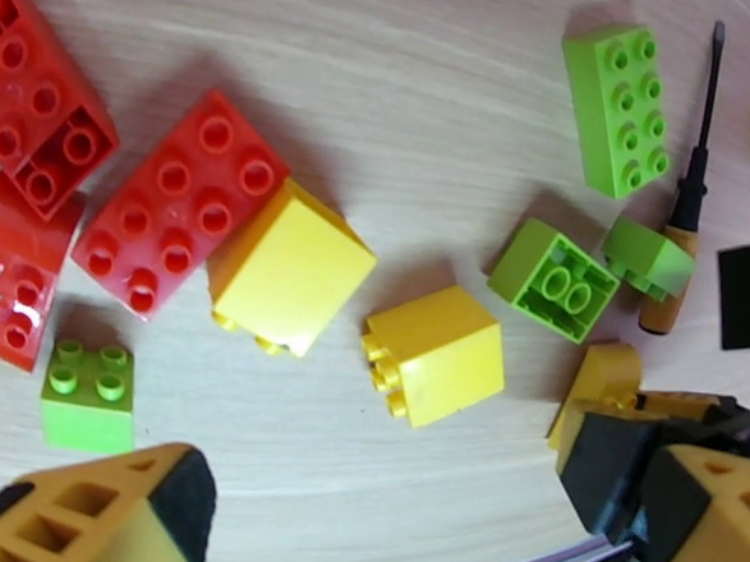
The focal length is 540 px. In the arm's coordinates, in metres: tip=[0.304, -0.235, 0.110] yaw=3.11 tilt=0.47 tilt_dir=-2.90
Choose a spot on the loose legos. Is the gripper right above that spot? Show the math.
Loose legos: at (293, 267)
Going straight down, the gripper lands at: (322, 312)
Offset right in the image: about -0.007 m
Offset up in the image: about 0.016 m
Image right, in the arm's axes = (cos(yaw), sin(yaw)) = (cos(3.11), sin(3.11)) = (-1.000, 0.032)
Image up, in the arm's axes = (-sin(yaw), cos(yaw)) = (-0.032, -1.000)
Move = offset right * image right + offset up * image up = -0.007 * (-1.000, 0.032) + 0.016 * (-0.032, -1.000) = (0.006, -0.016) m
Target = tip + move = (0.304, -0.235) + (0.006, -0.016) = (0.310, -0.251) m
Distance to move = sqrt(0.006^2 + (-0.016)^2) = 0.017 m
Lined up (within 0.02 m)? 0.017 < 0.02, so yes
